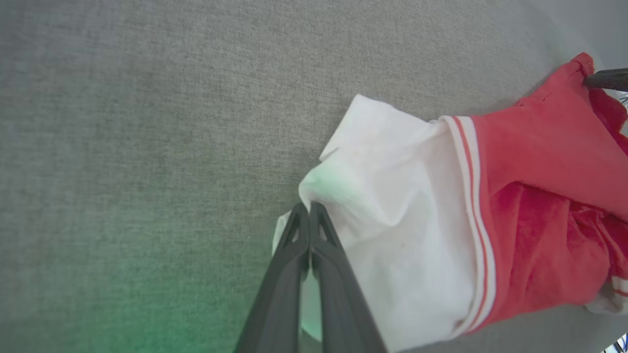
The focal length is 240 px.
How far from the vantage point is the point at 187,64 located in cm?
9.9

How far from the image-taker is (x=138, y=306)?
0.080m

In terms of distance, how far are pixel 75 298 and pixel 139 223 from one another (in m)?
0.030

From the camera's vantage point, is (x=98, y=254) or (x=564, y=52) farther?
(x=564, y=52)

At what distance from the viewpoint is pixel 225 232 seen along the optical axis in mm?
93

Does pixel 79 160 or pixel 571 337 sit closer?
pixel 79 160

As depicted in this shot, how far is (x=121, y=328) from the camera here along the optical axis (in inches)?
3.05

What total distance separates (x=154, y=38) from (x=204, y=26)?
21 millimetres

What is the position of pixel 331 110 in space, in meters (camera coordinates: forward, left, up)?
(0.117, -0.009, 0.029)

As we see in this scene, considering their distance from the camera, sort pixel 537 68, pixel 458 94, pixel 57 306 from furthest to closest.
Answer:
pixel 537 68
pixel 458 94
pixel 57 306

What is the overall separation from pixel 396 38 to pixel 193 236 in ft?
0.493

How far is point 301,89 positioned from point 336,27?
0.154ft

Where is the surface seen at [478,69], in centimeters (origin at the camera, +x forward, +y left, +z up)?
(16.5, -11.4, 6.9)

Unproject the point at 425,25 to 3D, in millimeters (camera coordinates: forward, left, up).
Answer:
(158, -74, 95)

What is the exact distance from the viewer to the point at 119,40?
93 mm

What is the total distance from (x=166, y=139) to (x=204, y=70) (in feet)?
0.109

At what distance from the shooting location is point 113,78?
90 mm

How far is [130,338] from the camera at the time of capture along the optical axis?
0.077 metres

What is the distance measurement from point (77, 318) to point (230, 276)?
4.9cm

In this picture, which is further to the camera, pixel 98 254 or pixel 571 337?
pixel 571 337

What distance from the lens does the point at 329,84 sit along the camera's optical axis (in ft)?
0.393

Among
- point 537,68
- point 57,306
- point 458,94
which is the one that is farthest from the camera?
point 537,68

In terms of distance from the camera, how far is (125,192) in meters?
0.084
